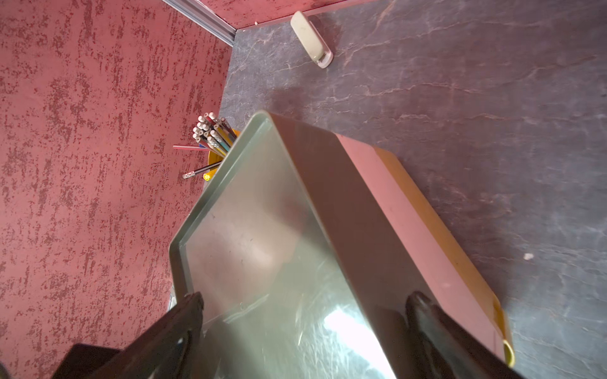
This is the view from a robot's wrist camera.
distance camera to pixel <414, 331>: 9.0 centimetres
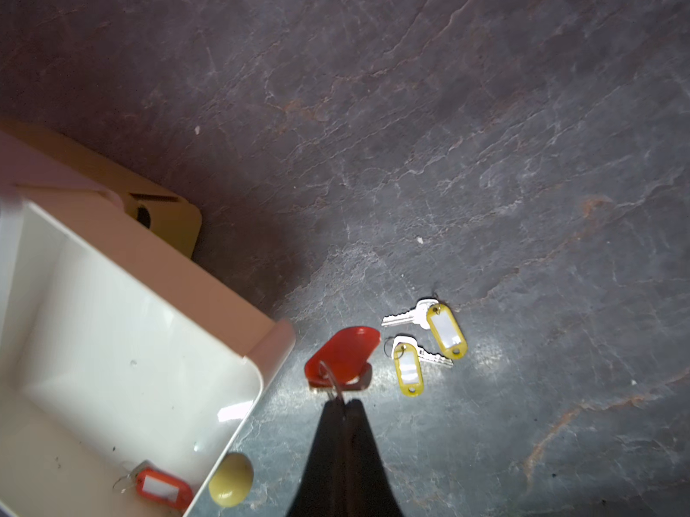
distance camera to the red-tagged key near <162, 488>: 23.9 centimetres
